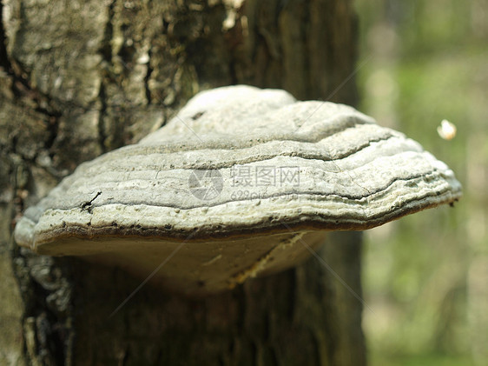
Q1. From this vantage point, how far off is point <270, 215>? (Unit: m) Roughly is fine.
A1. That's 0.27 m.

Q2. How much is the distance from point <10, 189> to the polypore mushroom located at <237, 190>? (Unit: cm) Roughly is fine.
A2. I'd say 17 cm.

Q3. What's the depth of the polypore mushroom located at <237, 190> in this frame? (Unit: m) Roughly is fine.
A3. The depth is 0.27 m.

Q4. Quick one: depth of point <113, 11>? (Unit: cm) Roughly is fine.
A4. Looks like 39 cm.

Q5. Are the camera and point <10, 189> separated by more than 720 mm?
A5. no

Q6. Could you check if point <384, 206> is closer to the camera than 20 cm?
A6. no

